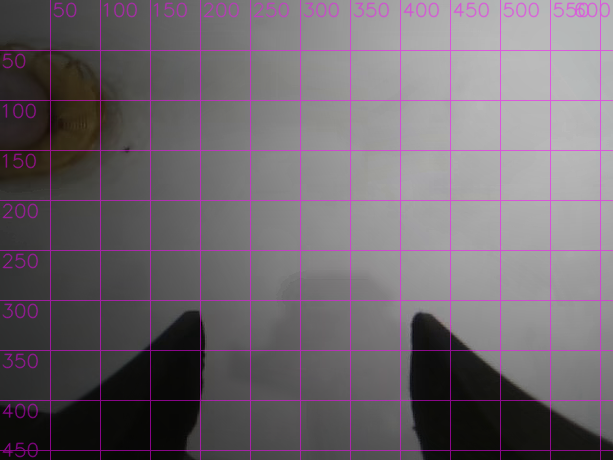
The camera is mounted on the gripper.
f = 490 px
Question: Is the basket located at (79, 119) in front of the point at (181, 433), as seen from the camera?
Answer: no

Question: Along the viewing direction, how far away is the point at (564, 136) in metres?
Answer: about 0.436 meters

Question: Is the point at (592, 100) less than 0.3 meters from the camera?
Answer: no

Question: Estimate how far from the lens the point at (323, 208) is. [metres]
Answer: about 0.426 meters

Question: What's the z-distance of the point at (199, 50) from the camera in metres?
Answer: about 0.460 meters

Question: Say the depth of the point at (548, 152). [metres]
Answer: about 0.433 meters

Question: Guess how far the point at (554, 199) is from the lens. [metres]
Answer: about 0.424 meters

